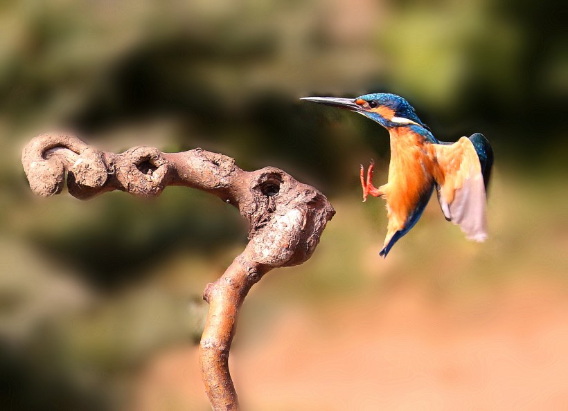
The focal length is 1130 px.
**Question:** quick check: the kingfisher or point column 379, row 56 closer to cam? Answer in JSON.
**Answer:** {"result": "kingfisher"}

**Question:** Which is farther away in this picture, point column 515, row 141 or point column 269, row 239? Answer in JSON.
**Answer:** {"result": "point column 515, row 141"}

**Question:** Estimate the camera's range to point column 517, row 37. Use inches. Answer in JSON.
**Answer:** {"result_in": 36.5}

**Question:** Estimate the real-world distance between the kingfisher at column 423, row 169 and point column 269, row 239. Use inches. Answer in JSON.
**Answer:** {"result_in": 4.1}

